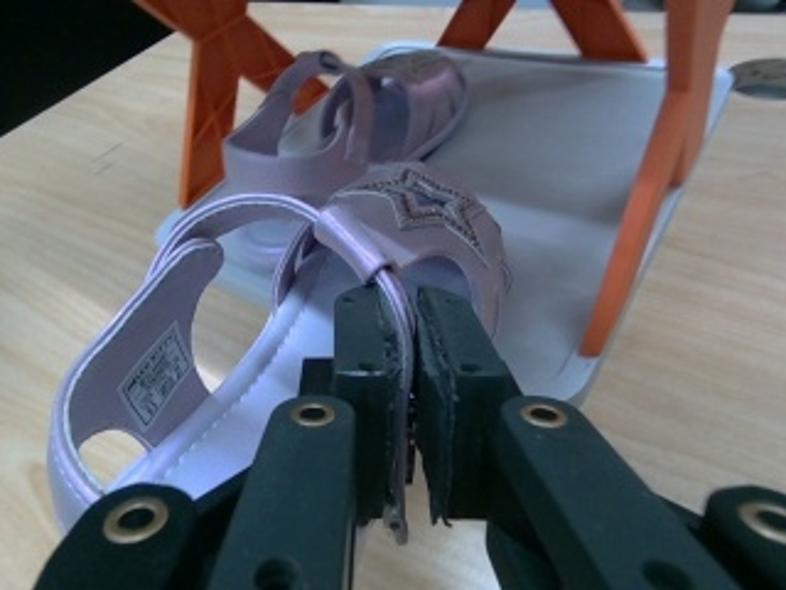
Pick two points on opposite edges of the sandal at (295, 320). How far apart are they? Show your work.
Actual size ≈ 12.6 cm
Opposite edges: (59, 393), (505, 256)
Size in pixels = sqrt((505 - 59)^2 + (393 - 256)^2) = 467 px
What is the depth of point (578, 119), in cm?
29.8
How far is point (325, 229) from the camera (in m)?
0.119
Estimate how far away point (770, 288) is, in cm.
20.9
